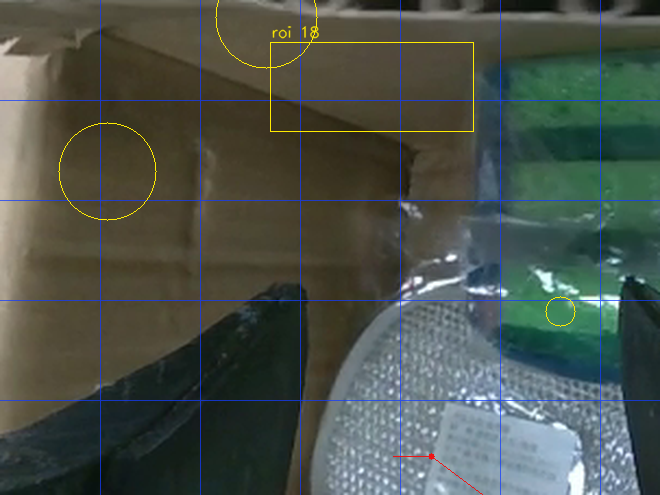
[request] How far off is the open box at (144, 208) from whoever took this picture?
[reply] 20.9cm
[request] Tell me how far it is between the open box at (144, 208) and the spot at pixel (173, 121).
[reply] 2.2cm
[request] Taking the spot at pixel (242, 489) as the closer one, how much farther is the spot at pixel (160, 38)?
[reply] 8.0cm
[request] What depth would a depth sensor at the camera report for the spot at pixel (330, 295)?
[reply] 28.6cm
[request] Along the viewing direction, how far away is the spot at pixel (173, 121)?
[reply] 21.3cm
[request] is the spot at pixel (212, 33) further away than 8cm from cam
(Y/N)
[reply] Y
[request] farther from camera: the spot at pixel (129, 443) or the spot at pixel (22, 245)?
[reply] the spot at pixel (22, 245)
